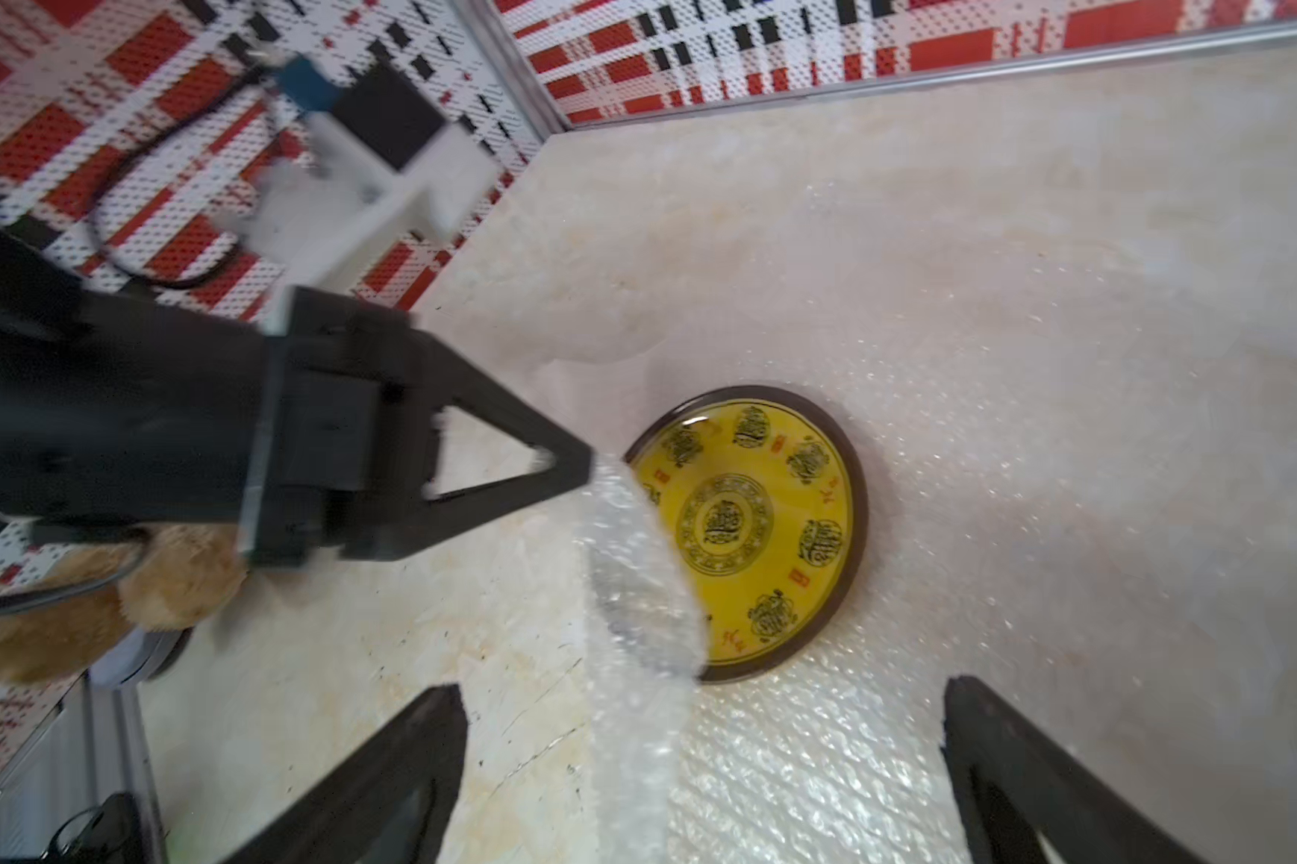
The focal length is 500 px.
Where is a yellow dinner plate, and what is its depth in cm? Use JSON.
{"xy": [757, 534], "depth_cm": 26.3}
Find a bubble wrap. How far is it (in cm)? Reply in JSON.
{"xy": [796, 782], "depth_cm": 20.8}
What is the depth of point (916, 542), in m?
0.235
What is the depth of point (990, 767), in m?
0.084
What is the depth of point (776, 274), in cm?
37.3
